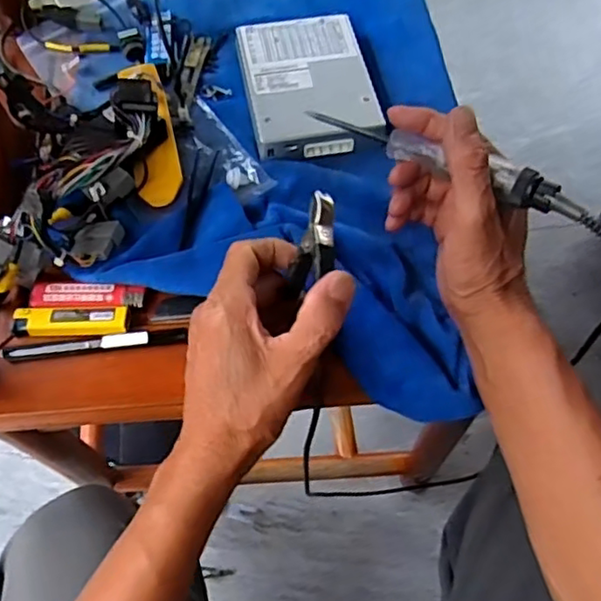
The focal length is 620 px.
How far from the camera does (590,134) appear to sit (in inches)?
45.48

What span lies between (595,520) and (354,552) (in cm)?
47.5

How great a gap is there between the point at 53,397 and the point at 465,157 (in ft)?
1.013

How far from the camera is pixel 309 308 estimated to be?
346 millimetres

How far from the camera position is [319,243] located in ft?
1.231

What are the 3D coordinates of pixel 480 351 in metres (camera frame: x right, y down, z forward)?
(0.115, 0.033, 0.403)

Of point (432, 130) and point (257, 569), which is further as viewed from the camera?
point (257, 569)

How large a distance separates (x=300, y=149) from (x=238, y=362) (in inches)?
8.73

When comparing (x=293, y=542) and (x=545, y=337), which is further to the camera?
(x=293, y=542)

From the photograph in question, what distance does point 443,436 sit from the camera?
27.25 inches

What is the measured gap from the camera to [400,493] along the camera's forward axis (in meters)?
0.809

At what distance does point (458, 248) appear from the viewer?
0.391 meters

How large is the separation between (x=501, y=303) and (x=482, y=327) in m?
0.020

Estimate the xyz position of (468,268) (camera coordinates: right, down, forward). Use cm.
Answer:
(10.4, -2.0, 39.0)

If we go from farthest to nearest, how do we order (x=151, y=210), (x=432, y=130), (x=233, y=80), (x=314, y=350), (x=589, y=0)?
(x=589, y=0) → (x=233, y=80) → (x=151, y=210) → (x=432, y=130) → (x=314, y=350)

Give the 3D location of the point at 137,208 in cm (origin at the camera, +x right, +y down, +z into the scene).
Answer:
(-12.8, -7.3, 48.1)

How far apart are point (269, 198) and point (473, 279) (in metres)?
0.179

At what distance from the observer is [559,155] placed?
1.089 meters

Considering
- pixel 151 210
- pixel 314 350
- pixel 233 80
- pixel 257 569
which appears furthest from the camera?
pixel 257 569

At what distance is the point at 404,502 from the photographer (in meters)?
0.804

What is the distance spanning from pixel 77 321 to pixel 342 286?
19.5cm

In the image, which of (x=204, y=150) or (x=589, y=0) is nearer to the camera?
(x=204, y=150)

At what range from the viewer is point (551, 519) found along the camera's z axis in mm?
362
